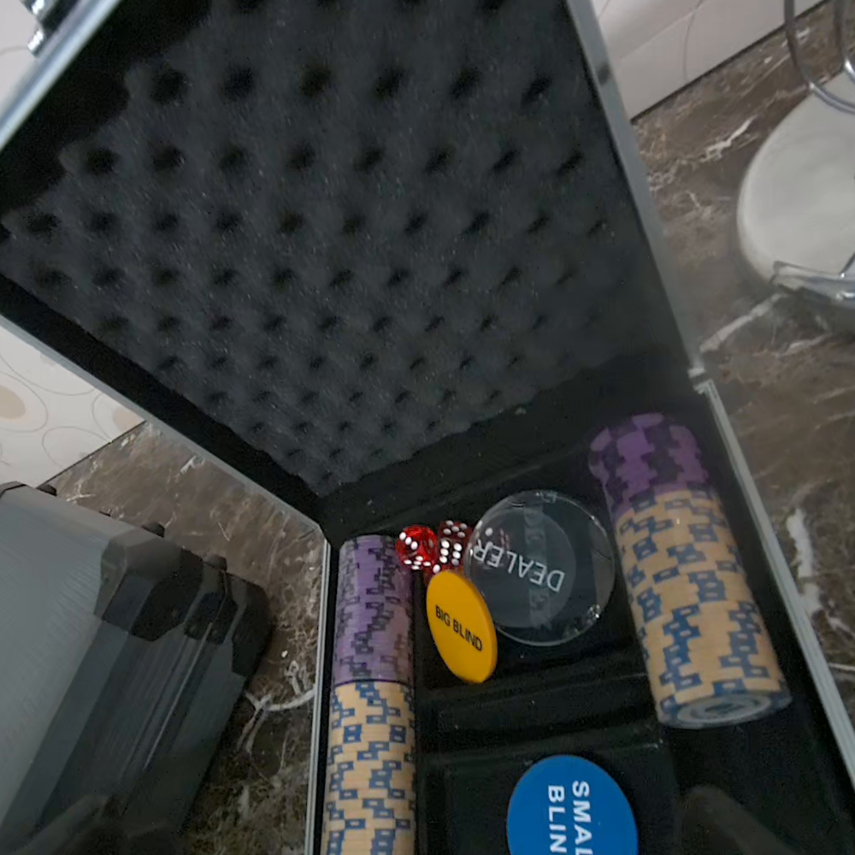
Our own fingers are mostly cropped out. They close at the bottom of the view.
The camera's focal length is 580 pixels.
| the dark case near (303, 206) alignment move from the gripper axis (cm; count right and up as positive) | [-3.3, 8.3] |
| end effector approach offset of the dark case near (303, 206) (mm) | 149 |
